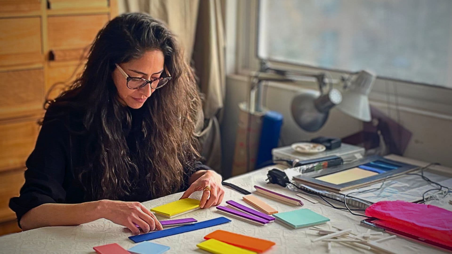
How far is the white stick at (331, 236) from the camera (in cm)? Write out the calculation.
Opposite edges: (311, 240), (351, 229)
Actual size ~ 11.2 cm
Size in the image = sqrt((351 - 311)**2 + (240 - 229)**2) = 41 px
Focal length ~ 510 px
Depth = focal length * actual size / size in the image = 510 * 11.2 / 41 = 139.3 cm
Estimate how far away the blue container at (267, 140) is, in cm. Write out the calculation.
Opposite edges: (273, 111), (265, 166)
Actual size ~ 27.5 cm
Size in the image = sqrt((273 - 265)**2 + (166 - 111)**2) = 56 px
Depth = focal length * actual size / size in the image = 510 * 27.5 / 56 = 250.4 cm
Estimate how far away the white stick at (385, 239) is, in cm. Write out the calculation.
Opposite edges: (371, 241), (396, 235)
Actual size ~ 6.8 cm
Size in the image = sqrt((396 - 371)**2 + (241 - 235)**2) = 26 px
Depth = focal length * actual size / size in the image = 510 * 6.8 / 26 = 133.4 cm
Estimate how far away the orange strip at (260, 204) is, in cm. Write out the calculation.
Opposite edges: (244, 195), (274, 213)
Actual size ~ 11.0 cm
Size in the image = sqrt((274 - 244)**2 + (213 - 195)**2) = 35 px
Depth = focal length * actual size / size in the image = 510 * 11.0 / 35 = 160.3 cm
